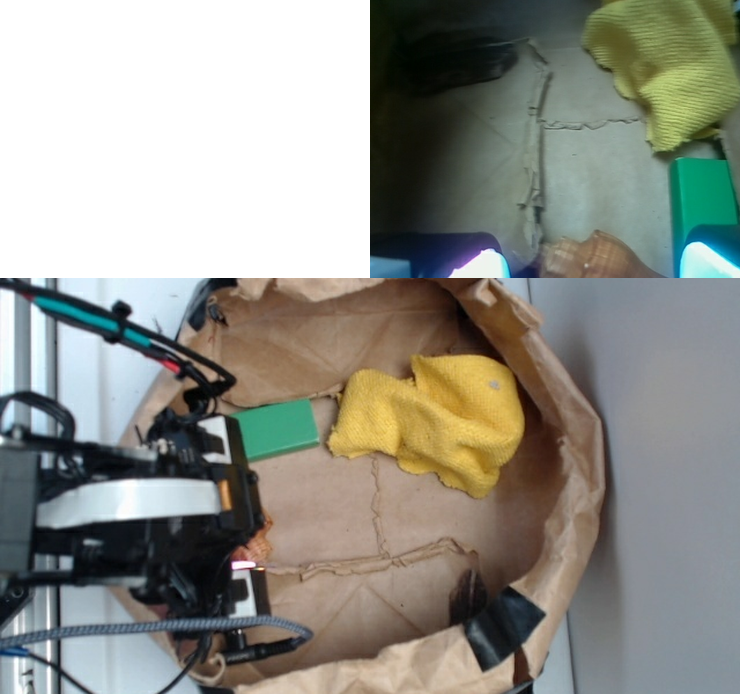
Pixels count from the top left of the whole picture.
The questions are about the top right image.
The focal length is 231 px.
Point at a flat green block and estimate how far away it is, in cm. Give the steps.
Pixel: (704, 195)
Edges: (672, 218), (738, 215)
Size in the image = sqrt((738 - 672)^2 + (218 - 215)^2) = 66 px
True size ≈ 3.2 cm
Depth = focal length * true size / size in the image = 231 * 3.2 / 66 = 11.2 cm
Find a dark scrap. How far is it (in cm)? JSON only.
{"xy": [447, 62], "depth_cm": 13.8}
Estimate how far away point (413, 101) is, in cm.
14.5
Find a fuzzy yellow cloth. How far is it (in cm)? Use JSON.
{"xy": [670, 65], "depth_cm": 12.1}
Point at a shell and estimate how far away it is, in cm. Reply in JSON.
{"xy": [599, 272], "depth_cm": 9.0}
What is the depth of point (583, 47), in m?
0.162
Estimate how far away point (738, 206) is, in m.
0.111
